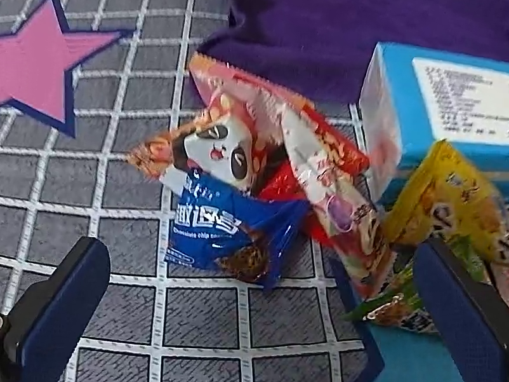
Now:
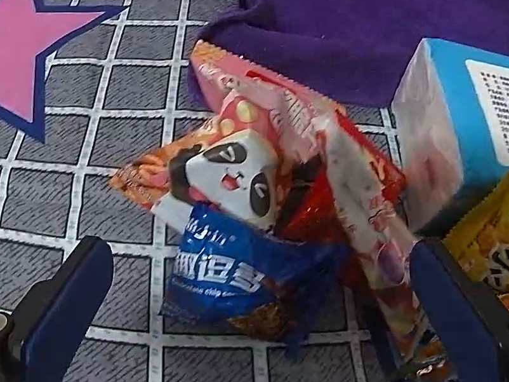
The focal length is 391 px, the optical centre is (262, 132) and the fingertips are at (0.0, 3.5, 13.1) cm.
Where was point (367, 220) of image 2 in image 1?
[316, 178]
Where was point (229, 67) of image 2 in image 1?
[218, 72]
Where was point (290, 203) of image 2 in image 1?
[265, 174]
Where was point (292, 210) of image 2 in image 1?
[267, 178]
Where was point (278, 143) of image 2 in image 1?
[253, 126]
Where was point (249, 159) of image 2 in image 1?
[230, 135]
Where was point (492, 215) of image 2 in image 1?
[430, 180]
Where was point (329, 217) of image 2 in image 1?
[292, 180]
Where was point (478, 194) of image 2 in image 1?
[416, 163]
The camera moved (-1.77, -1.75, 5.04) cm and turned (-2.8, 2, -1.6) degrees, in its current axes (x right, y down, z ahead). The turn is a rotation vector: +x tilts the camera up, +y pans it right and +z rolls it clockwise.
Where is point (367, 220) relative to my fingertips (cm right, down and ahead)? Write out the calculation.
Same point in image 1: (316, 178)
Lens distortion: small
With the camera's turn undone = (316, 178) rotated by (2.8, -2, 1.6) degrees = (301, 160)
Shift in x = 301 - 367 = -66 px
Pixels from centre = 301 - 262 = 39 px
Depth = (focal length * move right - pixels from centre * move ahead) / shift = (391 * (-1.77) - 39 * 5.04) / (-66) = (-692.07 - 196.56) / (-66) = -888.63 / (-66) = 13.5 cm
Right of the camera ≈ 3.8 cm
Down from the camera ≈ 3.2 cm
From the fingertips = (right, down, depth) - fingertips = (3.8, 3.2, 13.5) - (0.0, 3.5, 13.1) = (3.8, -0.3, 0.4) cm
If I closed now, would that point be between the fingertips? maybe
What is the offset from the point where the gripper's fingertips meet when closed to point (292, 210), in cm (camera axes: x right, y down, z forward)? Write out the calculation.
Same point in image 1: (267, 178)
Lens distortion: small
With the camera's turn undone = (267, 178) rotated by (2.8, -2, 1.6) degrees = (252, 159)
Shift in y = 159 - 210 = -51 px
Pixels from centre = 159 - 132 = 27 px
Depth = (focal length * move down - pixels from centre * move ahead) / shift = (391 * (-1.75) - 27 * 5.04) / (-51) = (-684.25 - 136.08) / (-51) = -820.33 / (-51) = 16.1 cm
Right of the camera = (x - centre x) * depth / focal length = (292 - 262) * 16.1 / 391 = 1.2 cm
Down from the camera = (y - centre y) * depth / focal length = (210 - 132) * 16.1 / 391 = 3.2 cm
From the fingertips = (right, down, depth) - fingertips = (1.2, 3.2, 16.1) - (0.0, 3.5, 13.1) = (1.2, -0.3, 3.0) cm
If I closed now, would that point be between the fingertips? no
